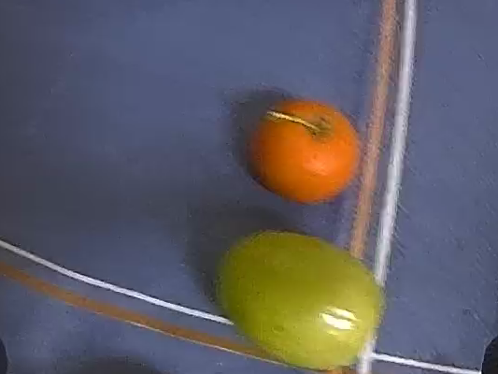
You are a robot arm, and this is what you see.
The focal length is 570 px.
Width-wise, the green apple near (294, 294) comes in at 5 centimeters.
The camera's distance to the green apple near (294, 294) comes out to 16 centimeters.
